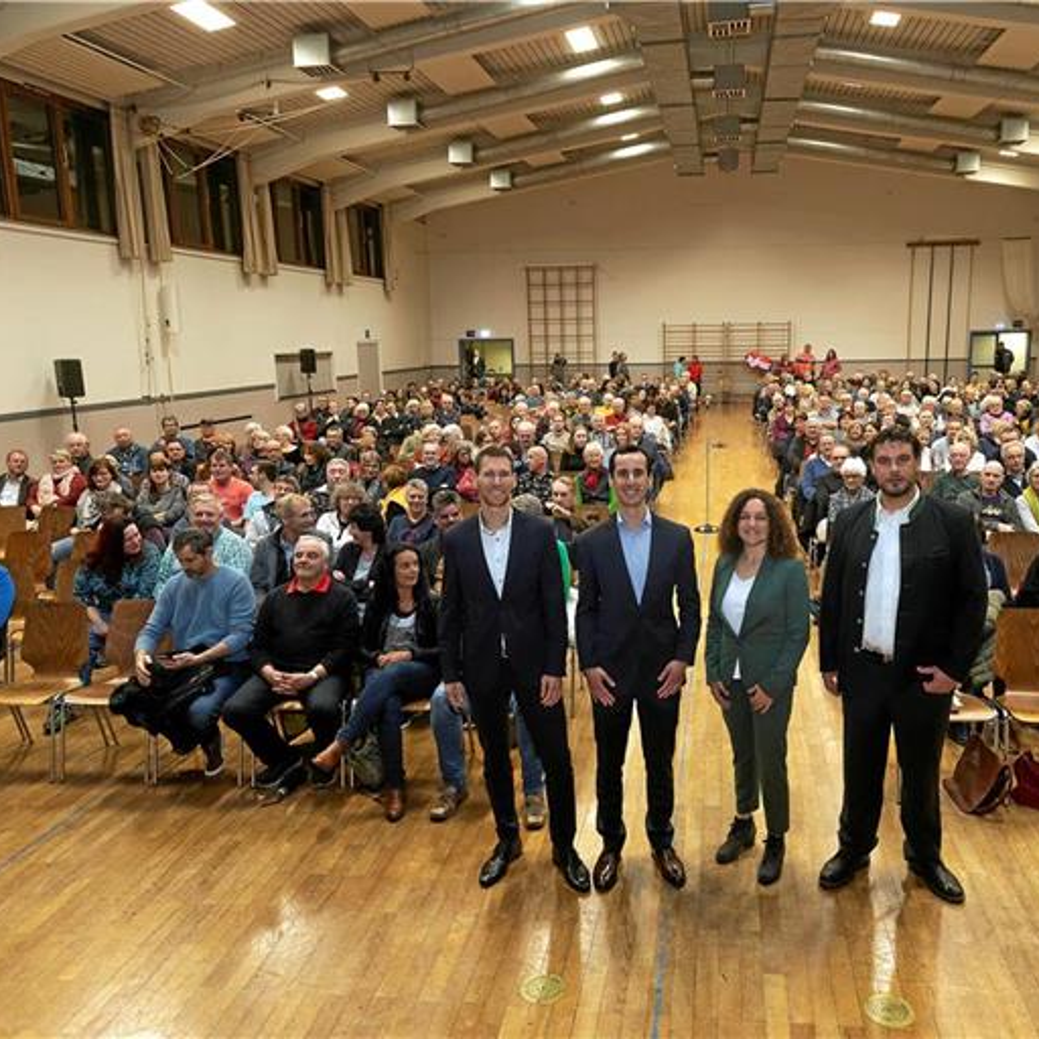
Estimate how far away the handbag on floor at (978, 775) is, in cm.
383.8
